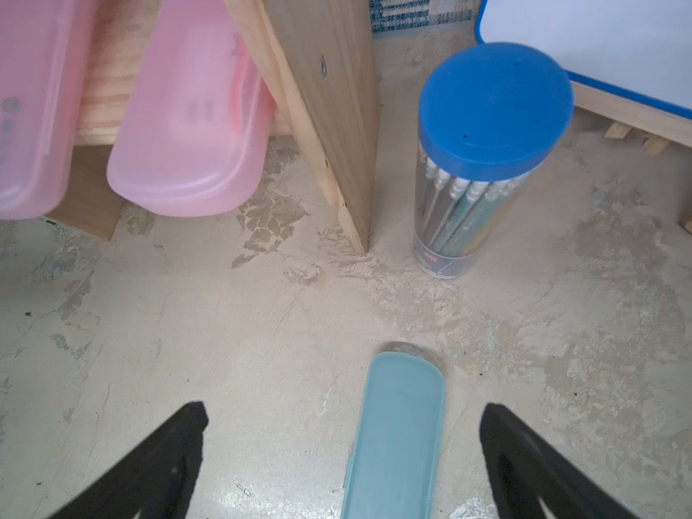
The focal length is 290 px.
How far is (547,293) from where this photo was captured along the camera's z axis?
0.980ft

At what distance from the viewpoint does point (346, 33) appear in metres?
0.21

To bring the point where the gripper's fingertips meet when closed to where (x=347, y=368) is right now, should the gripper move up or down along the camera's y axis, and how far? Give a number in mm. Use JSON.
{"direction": "down", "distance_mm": 60}

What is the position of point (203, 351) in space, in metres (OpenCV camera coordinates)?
(-0.174, 0.104, 0.354)

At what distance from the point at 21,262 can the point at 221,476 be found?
463 millimetres

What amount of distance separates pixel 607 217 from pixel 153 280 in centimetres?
54.9

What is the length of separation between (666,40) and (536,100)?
0.643ft

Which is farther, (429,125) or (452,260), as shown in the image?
(452,260)

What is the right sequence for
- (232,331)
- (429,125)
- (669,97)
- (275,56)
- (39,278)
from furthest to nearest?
(39,278)
(232,331)
(669,97)
(429,125)
(275,56)

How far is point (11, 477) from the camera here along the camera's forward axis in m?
0.36

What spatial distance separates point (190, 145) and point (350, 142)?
0.14 meters

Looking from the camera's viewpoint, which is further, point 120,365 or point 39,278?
point 39,278

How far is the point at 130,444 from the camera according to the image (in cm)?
33.9

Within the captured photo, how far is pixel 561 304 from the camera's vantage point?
0.29 meters

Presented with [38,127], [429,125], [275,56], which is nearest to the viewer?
[275,56]

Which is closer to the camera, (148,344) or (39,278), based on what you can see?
(148,344)

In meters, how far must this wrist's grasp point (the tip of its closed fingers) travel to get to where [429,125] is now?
0.13

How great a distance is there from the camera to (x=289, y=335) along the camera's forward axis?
1.112 ft

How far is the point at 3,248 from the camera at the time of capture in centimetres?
47.4

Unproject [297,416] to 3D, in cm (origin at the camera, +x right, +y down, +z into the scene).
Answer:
(-5.2, 15.6, 31.2)

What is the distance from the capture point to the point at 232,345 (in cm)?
34.9

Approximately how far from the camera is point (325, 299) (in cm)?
34.3

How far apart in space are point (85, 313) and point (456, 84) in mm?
517

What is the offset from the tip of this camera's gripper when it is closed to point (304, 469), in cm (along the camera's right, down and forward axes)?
(-4.2, 14.9, 20.1)

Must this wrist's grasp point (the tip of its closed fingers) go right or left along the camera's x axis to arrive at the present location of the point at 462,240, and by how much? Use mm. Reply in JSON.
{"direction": "right", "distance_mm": 88}

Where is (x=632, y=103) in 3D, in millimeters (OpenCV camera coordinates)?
(239, -121, 244)

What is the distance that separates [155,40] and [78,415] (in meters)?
0.42
